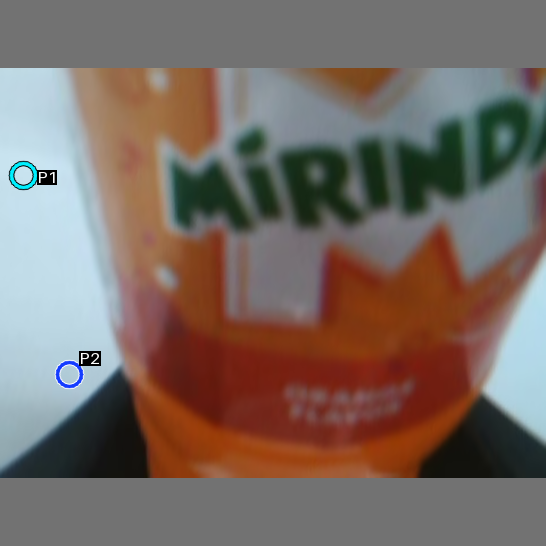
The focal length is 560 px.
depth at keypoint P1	10 in
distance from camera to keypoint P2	7 in
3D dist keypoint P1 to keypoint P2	5 in
